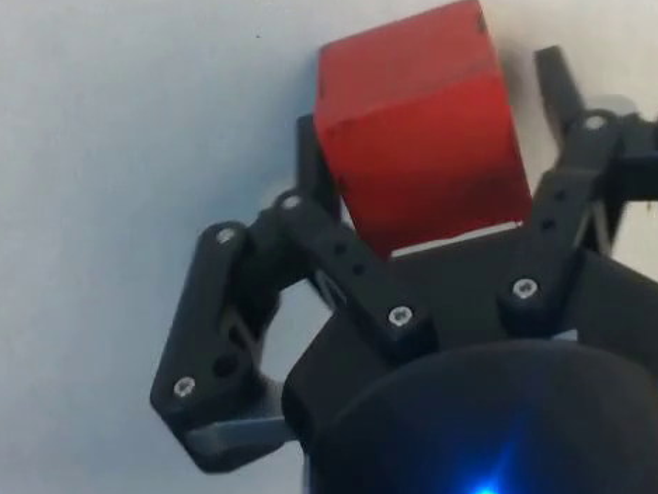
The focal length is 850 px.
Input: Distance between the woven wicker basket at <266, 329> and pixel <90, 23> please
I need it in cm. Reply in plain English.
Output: I can't tell, because I don't see any woven wicker basket.
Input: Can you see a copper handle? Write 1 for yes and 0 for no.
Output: 0
